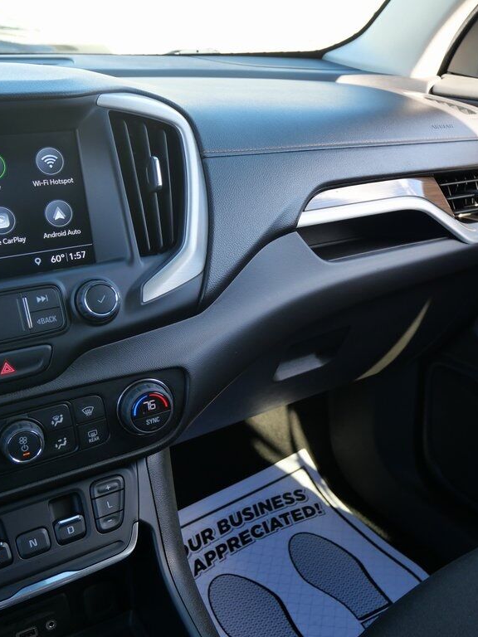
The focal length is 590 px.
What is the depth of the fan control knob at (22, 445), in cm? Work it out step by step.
Endpoints: (0, 442), (45, 442)
True span ≈ 3.5 cm
Apparent span = 45 − 0 = 45 px
Distance from the camera = focal length × true span ÷ apparent span = 590 × 3.5 ÷ 45 = 45.9 cm
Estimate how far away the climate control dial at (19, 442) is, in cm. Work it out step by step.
Endpoints: (0, 442), (45, 442)
True span ≈ 3.5 cm
Apparent span = 45 − 0 = 45 px
Distance from the camera = focal length × true span ÷ apparent span = 590 × 3.5 ÷ 45 = 45.9 cm
